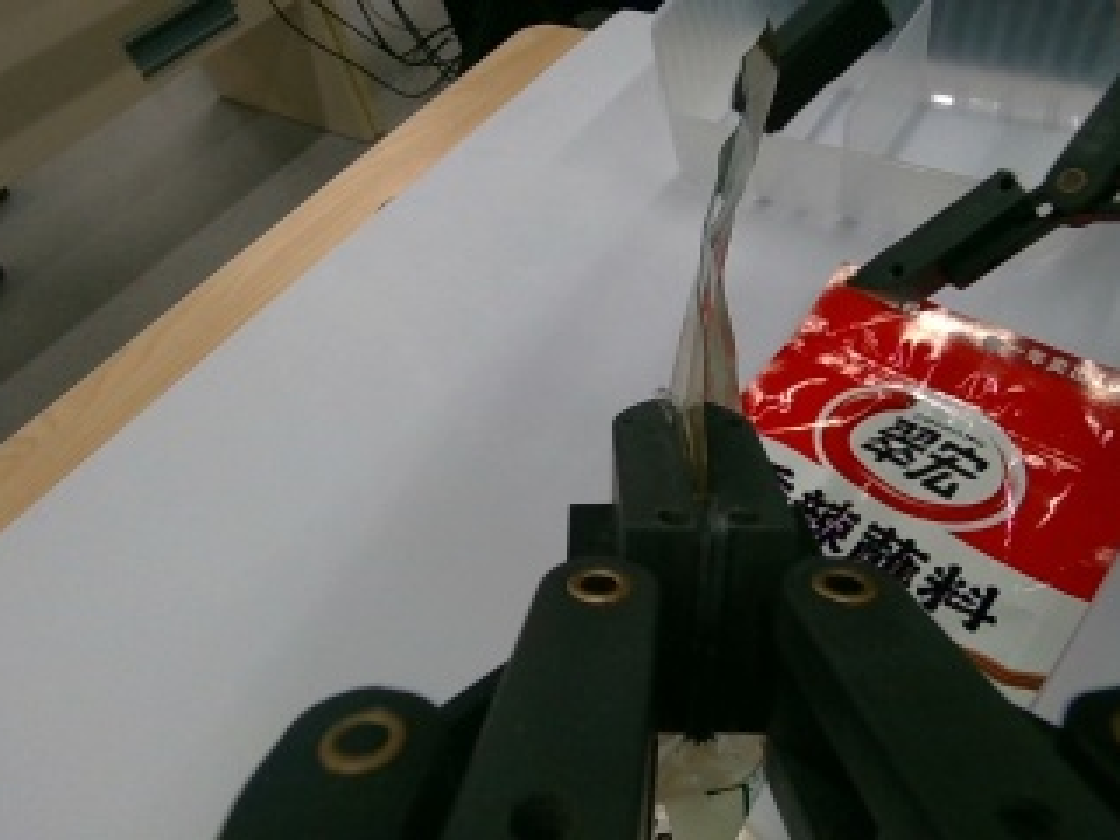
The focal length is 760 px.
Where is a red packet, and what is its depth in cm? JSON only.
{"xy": [971, 449], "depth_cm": 31.2}
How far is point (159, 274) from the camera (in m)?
1.49
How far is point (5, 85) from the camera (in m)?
1.12
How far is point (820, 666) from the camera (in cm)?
6.4
